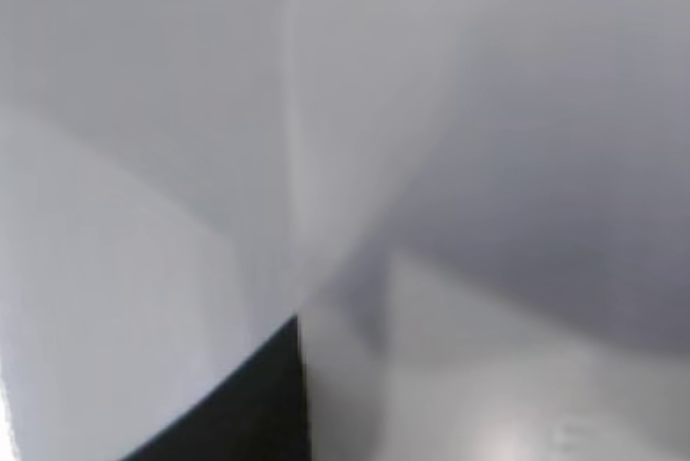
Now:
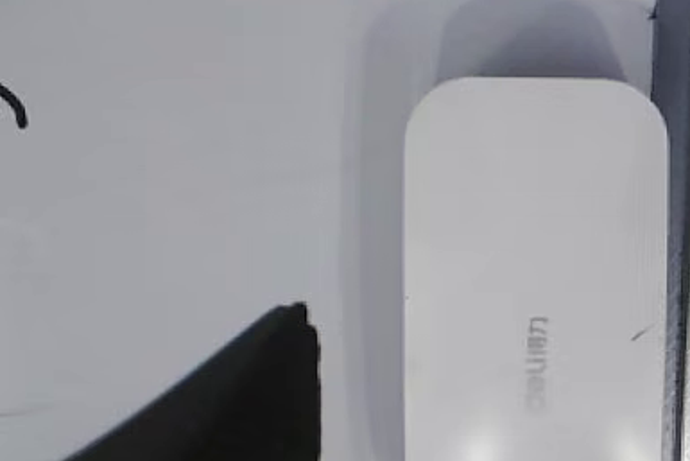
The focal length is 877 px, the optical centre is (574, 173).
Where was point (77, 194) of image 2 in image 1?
out of view
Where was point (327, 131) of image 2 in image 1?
[207, 40]
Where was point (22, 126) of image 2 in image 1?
out of view
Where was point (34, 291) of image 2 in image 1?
out of view
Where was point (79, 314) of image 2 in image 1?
out of view
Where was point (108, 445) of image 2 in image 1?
on the gripper
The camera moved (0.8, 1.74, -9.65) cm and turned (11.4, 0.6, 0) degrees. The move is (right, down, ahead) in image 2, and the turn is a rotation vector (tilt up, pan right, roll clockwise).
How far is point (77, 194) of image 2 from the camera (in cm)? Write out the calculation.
In image 1: out of view, so can't triangulate
Depth ≈ 23.0 cm
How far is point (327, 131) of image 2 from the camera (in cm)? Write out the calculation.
In image 1: (207, 40)
Lens distortion: small
With the camera's turn undone = (207, 40) rotated by (-11.4, -0.6, 0) degrees = (200, 215)
Disparity in x = 200 − 327 = -127 px
Pixels from centre = 200 − 574 = -374 px
Depth = (focal length × move right − pixels from centre × move ahead) ÷ disparity = (877 × 0.8 − (-374) × (-9.65)) ÷ (-127) = (701.6 − 3609.1) ÷ (-127) = -2907.5 ÷ (-127) = 22.9 cm
